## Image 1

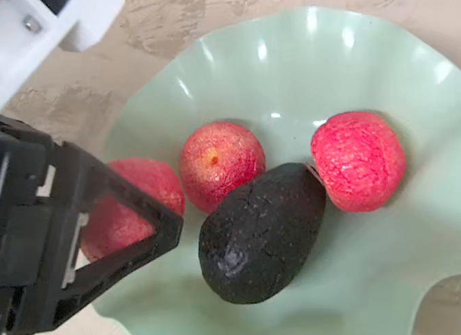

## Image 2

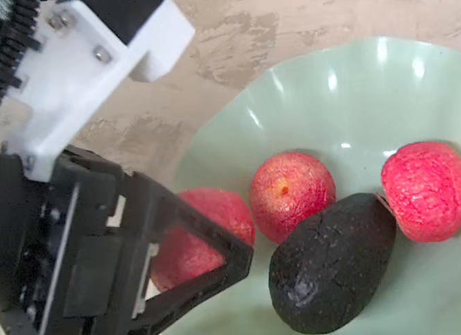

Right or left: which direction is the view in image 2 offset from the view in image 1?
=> left
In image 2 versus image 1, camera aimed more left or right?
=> left
